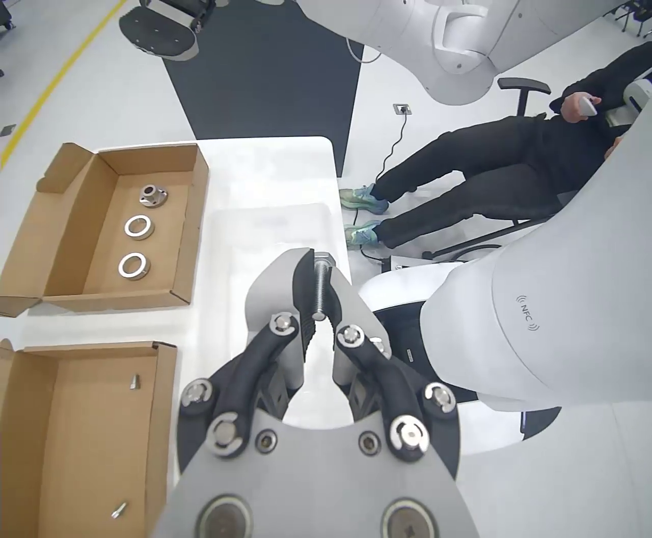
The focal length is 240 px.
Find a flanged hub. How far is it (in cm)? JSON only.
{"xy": [151, 196], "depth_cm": 48.2}
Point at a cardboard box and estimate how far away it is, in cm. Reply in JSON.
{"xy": [76, 433], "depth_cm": 33.5}
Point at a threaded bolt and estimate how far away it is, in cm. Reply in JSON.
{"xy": [321, 292], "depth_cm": 12.4}
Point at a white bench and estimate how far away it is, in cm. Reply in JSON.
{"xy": [266, 168], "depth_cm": 54.9}
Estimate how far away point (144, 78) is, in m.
1.92
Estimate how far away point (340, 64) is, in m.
0.91
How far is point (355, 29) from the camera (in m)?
0.31
